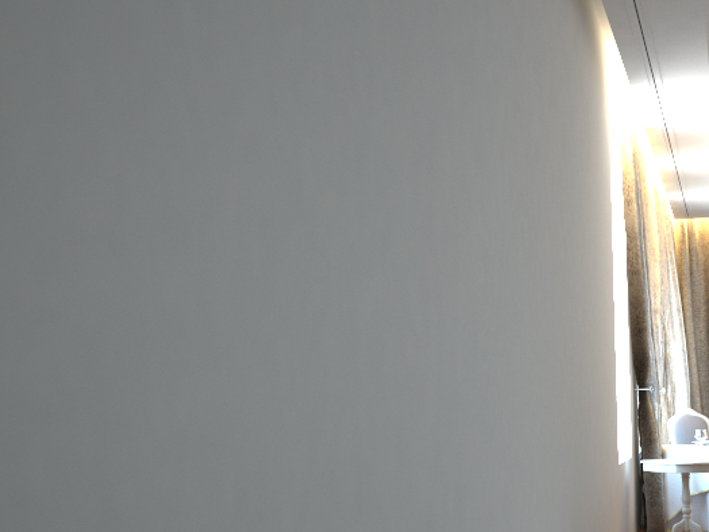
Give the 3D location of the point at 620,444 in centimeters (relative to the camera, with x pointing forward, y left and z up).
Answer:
(1167, -263, -177)

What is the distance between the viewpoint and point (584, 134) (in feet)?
28.6

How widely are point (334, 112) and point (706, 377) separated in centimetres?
1568

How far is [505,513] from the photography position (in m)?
5.25

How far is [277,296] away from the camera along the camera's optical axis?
8.99ft

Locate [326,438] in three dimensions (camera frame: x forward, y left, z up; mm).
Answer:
(3015, 71, -433)

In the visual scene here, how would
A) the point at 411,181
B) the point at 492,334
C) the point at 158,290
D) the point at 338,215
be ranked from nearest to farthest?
the point at 158,290, the point at 338,215, the point at 411,181, the point at 492,334

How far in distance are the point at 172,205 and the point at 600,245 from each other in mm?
7630

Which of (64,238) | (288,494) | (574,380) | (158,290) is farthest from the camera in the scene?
(574,380)

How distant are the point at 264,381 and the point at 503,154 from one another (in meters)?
3.12

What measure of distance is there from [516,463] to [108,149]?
12.7 feet

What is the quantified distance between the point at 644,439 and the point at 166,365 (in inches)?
412

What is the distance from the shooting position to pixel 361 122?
3.41m

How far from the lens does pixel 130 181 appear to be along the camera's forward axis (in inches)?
82.8

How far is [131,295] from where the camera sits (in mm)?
2088

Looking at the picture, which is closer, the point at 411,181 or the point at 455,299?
the point at 411,181

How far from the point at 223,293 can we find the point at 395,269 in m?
1.29

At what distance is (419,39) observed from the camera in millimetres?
4098

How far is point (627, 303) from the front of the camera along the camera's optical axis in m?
11.8

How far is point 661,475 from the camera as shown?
1190 centimetres

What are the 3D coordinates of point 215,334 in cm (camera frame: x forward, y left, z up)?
(241, 28, -14)

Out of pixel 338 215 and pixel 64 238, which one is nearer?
pixel 64 238

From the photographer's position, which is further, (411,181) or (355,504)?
(411,181)
